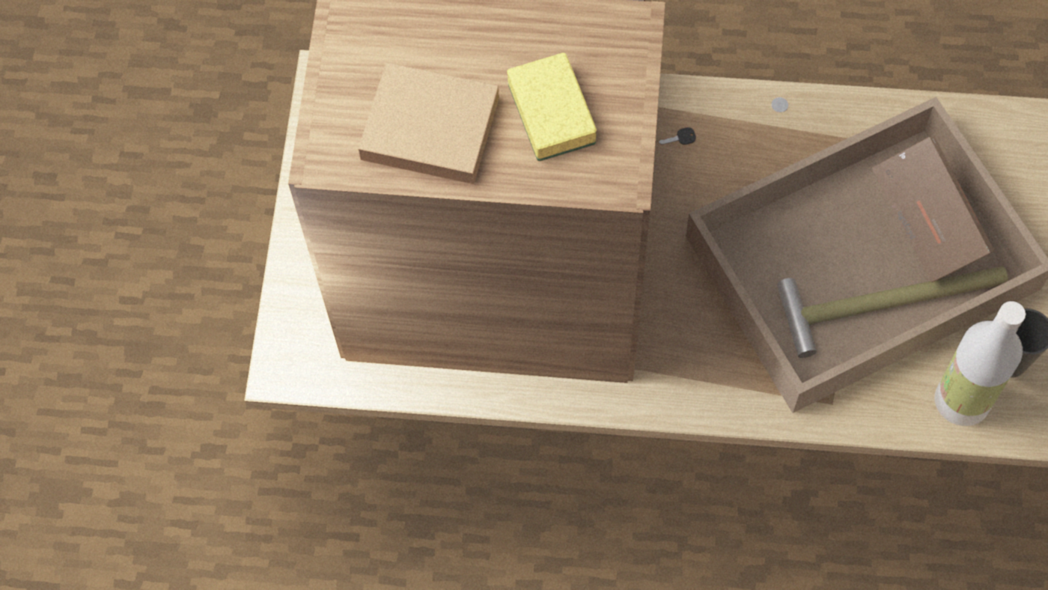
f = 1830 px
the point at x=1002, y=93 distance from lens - 11.1 ft
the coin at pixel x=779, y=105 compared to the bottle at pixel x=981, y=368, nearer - the bottle
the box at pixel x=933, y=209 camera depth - 8.2 ft
